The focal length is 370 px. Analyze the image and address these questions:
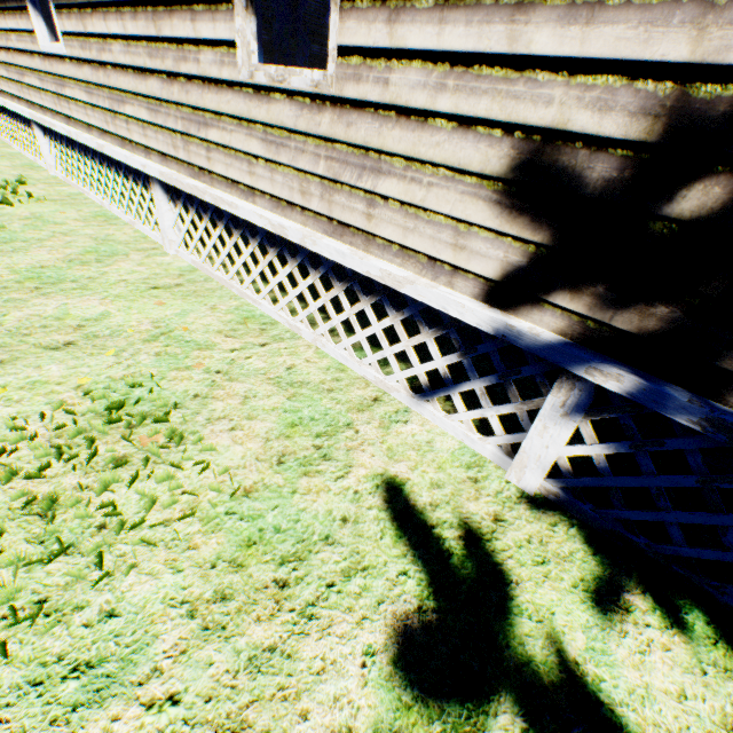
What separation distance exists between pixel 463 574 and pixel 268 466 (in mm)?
1289

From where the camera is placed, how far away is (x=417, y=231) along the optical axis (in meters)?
2.26

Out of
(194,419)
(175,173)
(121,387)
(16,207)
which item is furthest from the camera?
(16,207)

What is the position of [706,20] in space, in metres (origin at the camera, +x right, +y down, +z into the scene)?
(1.14, -1.16, 1.23)

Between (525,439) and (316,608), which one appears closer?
(316,608)

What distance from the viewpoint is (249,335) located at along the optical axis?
3.54 metres

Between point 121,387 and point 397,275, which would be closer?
point 397,275

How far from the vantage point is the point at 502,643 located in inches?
67.1

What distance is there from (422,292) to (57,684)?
2.43 meters

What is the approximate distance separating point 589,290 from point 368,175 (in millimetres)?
1486

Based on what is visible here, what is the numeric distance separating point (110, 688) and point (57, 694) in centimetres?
18

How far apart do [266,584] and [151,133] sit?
4645mm

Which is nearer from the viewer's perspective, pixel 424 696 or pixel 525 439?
pixel 424 696

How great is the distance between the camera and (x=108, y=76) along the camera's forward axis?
4.21 metres

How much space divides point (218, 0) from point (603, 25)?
2710 mm

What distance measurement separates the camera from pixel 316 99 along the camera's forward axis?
94.5 inches

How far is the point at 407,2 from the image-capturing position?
1.83 meters

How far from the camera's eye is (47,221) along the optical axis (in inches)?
208

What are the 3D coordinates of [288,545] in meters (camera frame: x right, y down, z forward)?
(-0.42, 0.95, 1.95)

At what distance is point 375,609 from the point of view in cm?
175

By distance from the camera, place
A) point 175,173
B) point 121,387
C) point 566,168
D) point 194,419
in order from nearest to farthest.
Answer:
point 566,168
point 194,419
point 121,387
point 175,173

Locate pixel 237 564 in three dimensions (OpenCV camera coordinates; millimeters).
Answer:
(-647, 992, 1840)

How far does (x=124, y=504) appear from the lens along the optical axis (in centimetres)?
202
